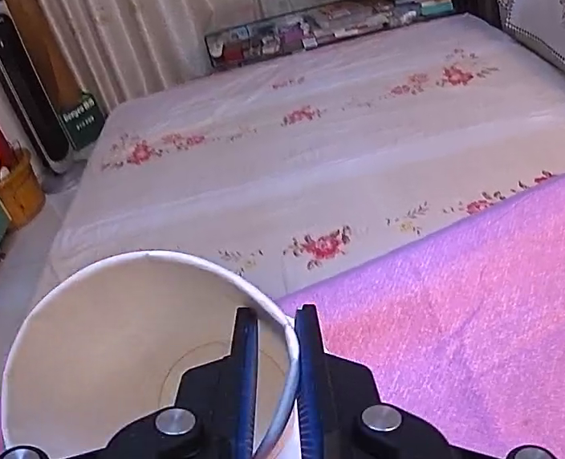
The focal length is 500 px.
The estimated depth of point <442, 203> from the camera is 114 centimetres.
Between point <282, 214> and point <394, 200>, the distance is 29 centimetres.
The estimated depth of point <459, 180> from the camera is 119 centimetres.
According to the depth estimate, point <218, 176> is 151 centimetres from the camera.
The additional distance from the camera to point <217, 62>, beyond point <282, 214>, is 96 centimetres.
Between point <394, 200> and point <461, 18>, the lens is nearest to point <394, 200>.
